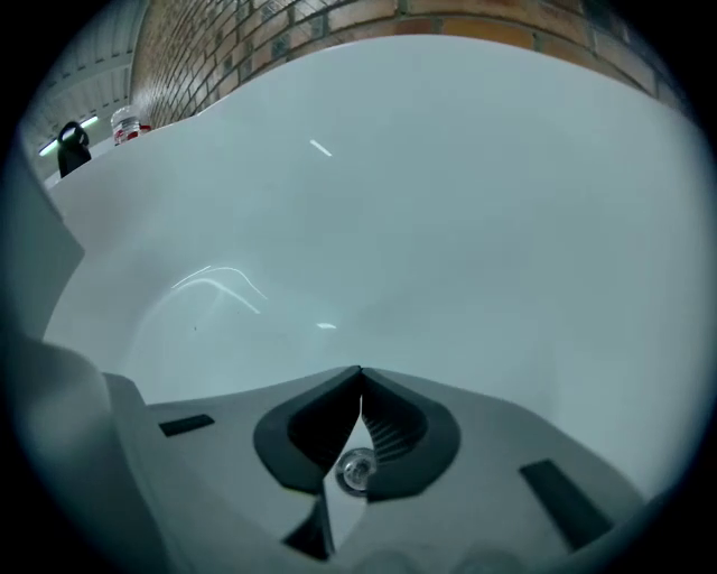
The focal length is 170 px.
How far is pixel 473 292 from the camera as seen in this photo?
0.503 feet

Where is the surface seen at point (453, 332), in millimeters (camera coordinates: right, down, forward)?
(102, 53, 168)

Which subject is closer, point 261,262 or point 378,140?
point 378,140

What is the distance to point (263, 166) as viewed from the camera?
23.0 centimetres

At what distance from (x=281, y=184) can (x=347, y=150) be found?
0.13 meters

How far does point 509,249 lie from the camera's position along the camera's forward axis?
12.4cm

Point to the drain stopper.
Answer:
(356, 470)

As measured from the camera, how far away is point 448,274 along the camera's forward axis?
16.6 cm

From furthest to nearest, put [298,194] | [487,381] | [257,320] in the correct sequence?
[257,320], [298,194], [487,381]

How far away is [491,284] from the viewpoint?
141mm

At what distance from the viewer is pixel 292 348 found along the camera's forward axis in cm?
27.6

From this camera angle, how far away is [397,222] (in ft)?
0.59

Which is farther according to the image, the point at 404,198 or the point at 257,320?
the point at 257,320

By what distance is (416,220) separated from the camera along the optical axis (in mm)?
168

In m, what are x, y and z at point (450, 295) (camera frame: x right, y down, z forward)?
(0.097, 0.012, 0.168)

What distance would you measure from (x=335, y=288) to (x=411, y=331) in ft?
0.40

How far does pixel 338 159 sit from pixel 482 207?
167 mm

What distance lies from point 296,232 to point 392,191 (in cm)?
16.0
